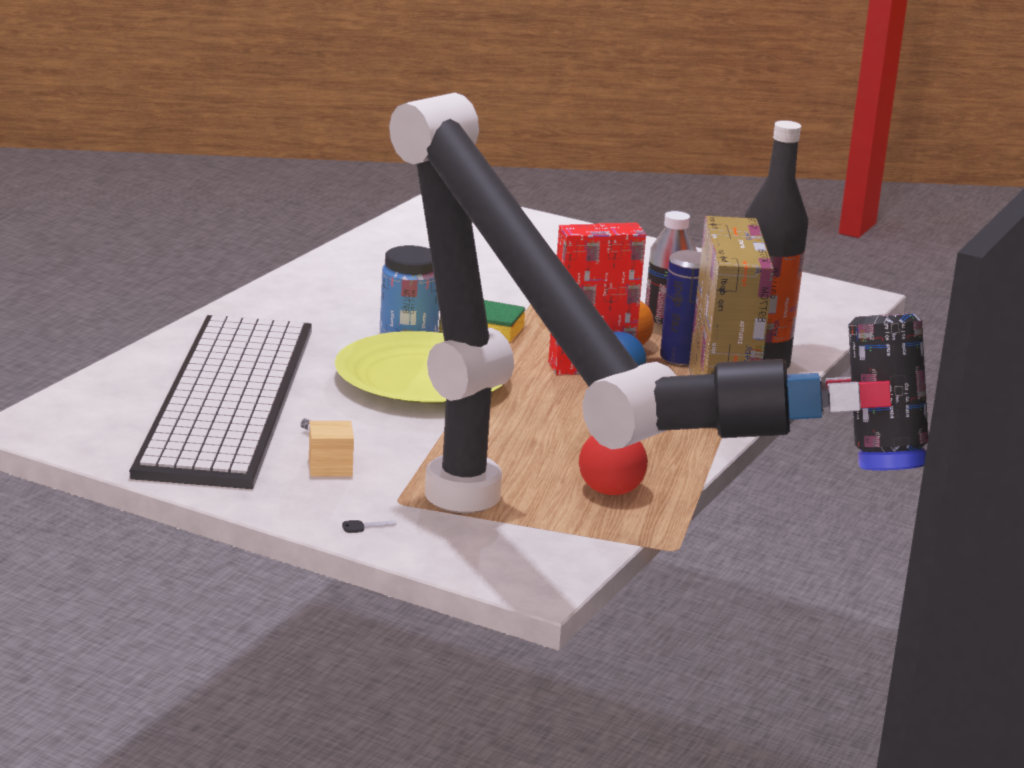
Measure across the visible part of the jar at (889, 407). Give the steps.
True size ≈ 12.9 cm
Edge pixels: (884, 314), (893, 469)
Size in pixels = √((893 - 884)² + (469 - 314)²) = 155 px
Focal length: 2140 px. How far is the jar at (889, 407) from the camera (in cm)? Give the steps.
Depth = focal length × true size / size in pixels = 2140 × 12.9 / 155 = 178.1 cm
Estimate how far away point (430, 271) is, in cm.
257.5
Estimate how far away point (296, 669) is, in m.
3.204
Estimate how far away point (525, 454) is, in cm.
234.0
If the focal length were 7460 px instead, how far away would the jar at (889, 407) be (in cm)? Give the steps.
Depth = focal length × true size / size in pixels = 7460 × 12.9 / 155 = 620.9 cm
